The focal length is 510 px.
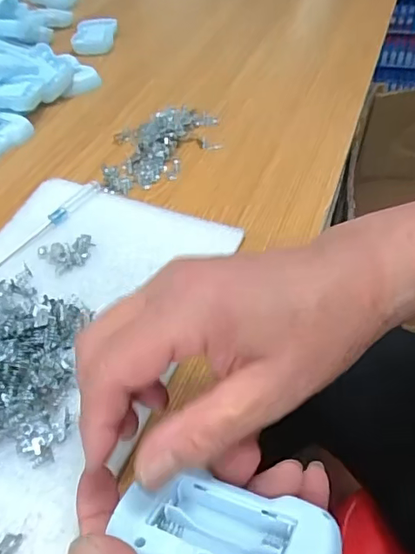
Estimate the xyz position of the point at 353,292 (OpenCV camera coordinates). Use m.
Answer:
(0.058, 0.007, 0.210)

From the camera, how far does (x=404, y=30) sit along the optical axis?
1.857 metres

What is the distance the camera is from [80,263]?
0.378 m

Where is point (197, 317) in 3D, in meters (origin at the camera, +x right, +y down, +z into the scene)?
(-0.004, 0.016, 0.195)

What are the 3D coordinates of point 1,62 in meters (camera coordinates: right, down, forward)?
(-0.228, -0.236, 0.564)

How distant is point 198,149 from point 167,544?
0.393 m

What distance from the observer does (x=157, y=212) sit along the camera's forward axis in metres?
0.415

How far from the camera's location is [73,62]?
2.028 feet

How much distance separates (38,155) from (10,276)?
0.197m

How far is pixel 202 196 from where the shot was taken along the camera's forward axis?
0.462 meters

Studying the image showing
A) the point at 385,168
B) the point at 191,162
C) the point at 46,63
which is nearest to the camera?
the point at 191,162

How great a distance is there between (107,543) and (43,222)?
0.926ft

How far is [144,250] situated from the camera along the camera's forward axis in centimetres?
38.4

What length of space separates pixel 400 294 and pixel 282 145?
0.345 metres

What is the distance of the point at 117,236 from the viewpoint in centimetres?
39.5

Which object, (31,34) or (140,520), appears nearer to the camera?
(140,520)

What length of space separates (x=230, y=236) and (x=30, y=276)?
0.506ft

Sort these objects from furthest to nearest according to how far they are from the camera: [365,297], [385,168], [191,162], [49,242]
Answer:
[385,168] > [191,162] > [49,242] > [365,297]

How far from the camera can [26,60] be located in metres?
0.588

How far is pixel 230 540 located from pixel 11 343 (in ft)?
0.556

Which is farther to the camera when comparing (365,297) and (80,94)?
(80,94)

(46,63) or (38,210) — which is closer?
(38,210)

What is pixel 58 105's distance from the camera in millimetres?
576
